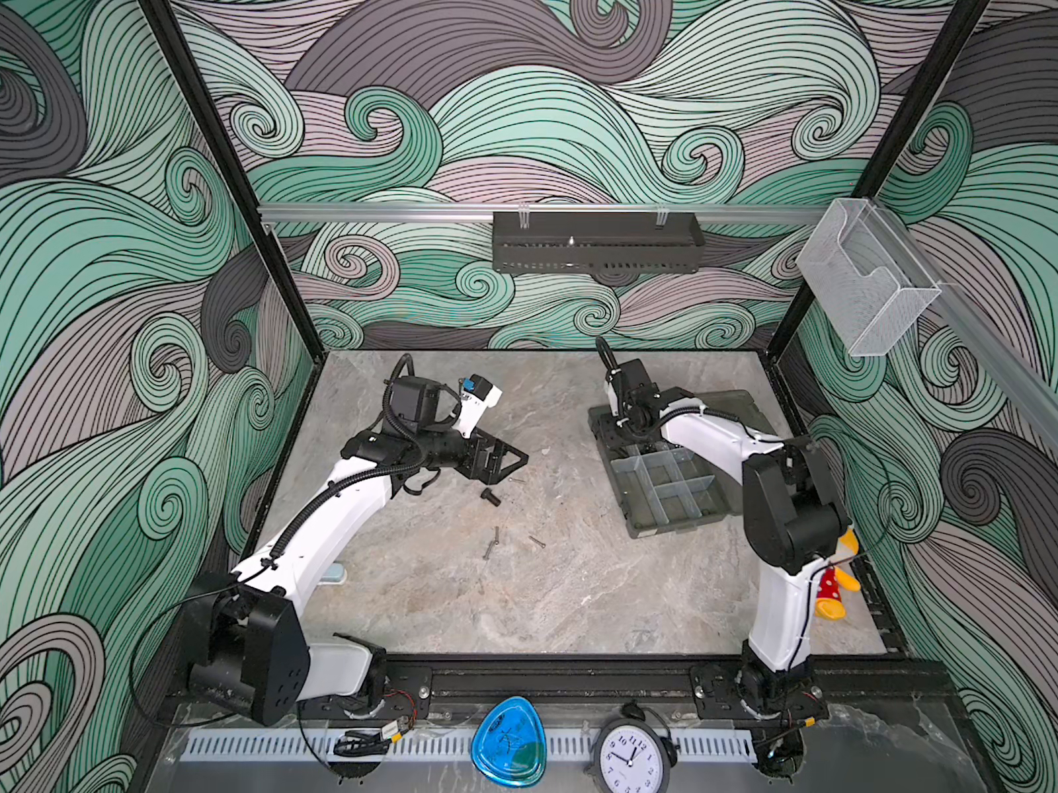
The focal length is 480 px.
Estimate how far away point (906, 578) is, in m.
0.86
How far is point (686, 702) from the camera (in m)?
0.74
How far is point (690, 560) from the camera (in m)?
0.89
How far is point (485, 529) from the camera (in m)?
0.93
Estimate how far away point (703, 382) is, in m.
1.17
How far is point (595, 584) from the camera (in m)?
0.87
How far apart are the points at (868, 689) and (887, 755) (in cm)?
8.8
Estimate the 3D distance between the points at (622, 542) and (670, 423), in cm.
33.2
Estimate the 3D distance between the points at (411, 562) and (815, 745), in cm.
69.6
